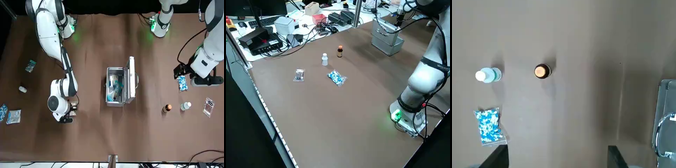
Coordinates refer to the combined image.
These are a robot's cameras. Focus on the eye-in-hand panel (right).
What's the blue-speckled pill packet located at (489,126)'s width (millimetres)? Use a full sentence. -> The blue-speckled pill packet located at (489,126) is approximately 79 millimetres in width.
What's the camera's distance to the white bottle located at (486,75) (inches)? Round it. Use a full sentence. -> The camera sees the white bottle located at (486,75) at a depth of 19 inches.
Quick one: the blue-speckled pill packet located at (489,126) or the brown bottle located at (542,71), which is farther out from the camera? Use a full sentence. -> Of the brown bottle located at (542,71) and the blue-speckled pill packet located at (489,126), the one sitting further away is the blue-speckled pill packet.
